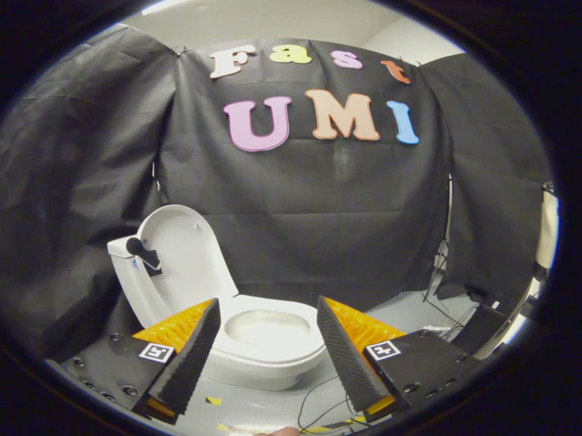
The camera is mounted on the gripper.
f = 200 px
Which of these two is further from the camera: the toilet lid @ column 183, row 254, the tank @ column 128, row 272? The toilet lid.
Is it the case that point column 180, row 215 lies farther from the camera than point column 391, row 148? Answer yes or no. No.
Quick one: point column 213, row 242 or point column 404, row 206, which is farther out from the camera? Point column 404, row 206.
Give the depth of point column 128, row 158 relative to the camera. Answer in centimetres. Roughly 56 centimeters.
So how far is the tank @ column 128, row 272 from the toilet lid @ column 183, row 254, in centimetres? Roughly 20 centimeters.
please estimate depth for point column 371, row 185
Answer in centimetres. Roughly 81 centimeters.
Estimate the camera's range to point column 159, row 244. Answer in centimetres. Roughly 46 centimeters.
